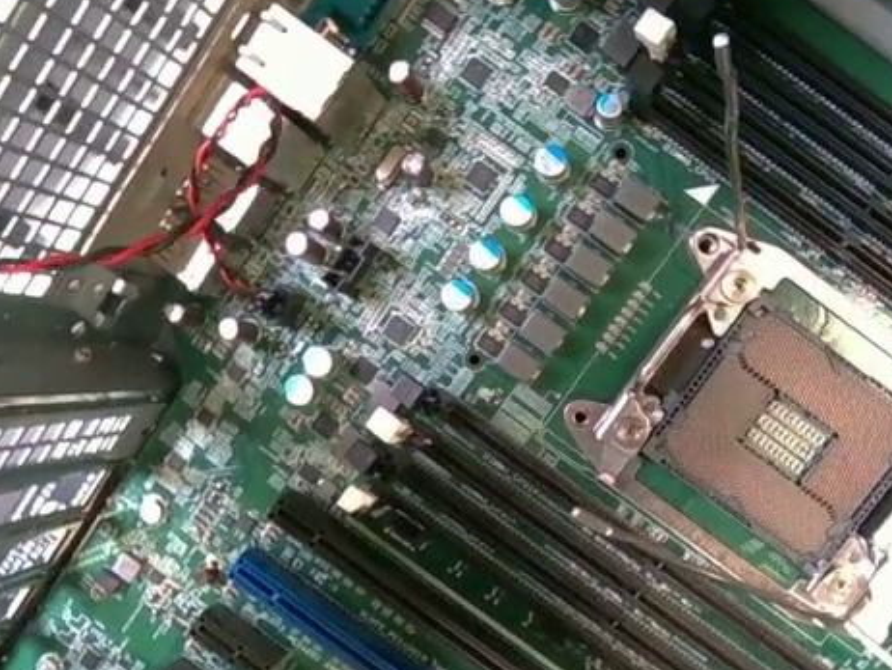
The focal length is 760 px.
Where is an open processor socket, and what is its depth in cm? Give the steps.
Location: (796, 425)
Endpoints: (735, 516), (883, 318)
Size in pixels = sqrt((883 - 735)^2 + (516 - 318)^2) = 247 px
Physical size ≈ 6.5 cm
Distance from the camera = focal length * physical size / size in pixels = 760 * 6.5 / 247 = 20.0 cm
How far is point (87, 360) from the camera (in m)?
0.187
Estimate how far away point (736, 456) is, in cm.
20.3
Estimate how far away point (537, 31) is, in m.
0.198
